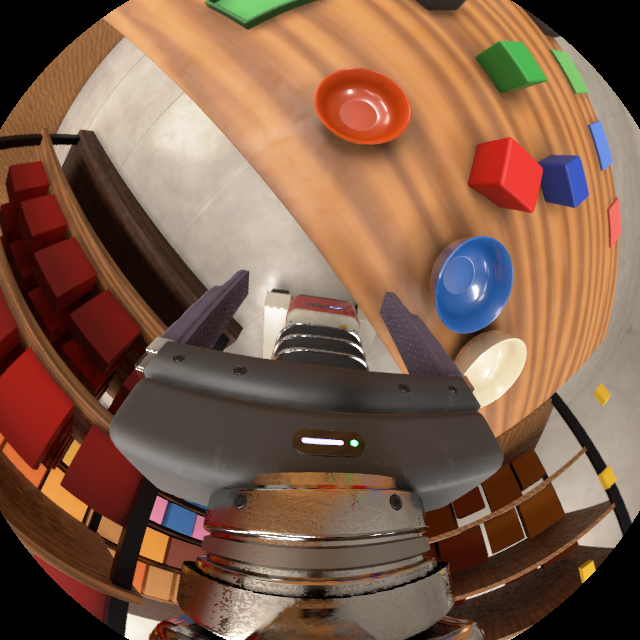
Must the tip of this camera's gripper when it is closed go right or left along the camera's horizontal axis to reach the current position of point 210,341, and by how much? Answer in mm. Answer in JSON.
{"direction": "left", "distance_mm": 64}

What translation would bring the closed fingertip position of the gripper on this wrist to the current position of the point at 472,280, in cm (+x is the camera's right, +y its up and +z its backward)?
(17.3, 1.8, -0.2)

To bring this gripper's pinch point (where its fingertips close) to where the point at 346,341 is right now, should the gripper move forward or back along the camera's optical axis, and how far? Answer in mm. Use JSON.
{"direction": "forward", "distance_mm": 575}

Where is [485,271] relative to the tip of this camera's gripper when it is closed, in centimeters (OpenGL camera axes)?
(18.5, 2.7, 1.0)

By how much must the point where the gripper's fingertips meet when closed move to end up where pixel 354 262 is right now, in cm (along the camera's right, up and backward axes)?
(3.6, 2.9, -0.3)

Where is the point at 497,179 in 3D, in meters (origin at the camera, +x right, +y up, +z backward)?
(0.149, 0.118, -0.120)

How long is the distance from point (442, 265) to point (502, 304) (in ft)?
0.315

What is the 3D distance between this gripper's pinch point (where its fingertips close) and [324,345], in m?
0.569

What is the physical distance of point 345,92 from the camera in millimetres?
120

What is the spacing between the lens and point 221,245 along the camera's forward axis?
0.936 m

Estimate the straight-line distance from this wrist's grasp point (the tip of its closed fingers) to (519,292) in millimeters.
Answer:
277

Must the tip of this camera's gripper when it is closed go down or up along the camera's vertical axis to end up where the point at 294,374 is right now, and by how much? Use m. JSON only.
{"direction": "down", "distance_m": 0.045}

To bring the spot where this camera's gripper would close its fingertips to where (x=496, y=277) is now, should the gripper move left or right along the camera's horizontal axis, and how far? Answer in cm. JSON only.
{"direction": "right", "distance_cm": 19.4}

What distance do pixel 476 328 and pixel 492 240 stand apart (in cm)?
9.2

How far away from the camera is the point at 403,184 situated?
0.171m

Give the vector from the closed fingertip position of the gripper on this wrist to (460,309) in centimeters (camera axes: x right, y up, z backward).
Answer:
(15.9, -1.4, -0.9)

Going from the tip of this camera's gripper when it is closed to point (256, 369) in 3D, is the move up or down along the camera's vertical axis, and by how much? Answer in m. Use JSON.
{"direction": "down", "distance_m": 0.043}

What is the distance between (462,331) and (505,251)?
9.2 centimetres

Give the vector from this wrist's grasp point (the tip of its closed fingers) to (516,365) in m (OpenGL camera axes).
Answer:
(0.277, -0.090, -0.018)

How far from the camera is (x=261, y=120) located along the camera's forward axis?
14.1 centimetres
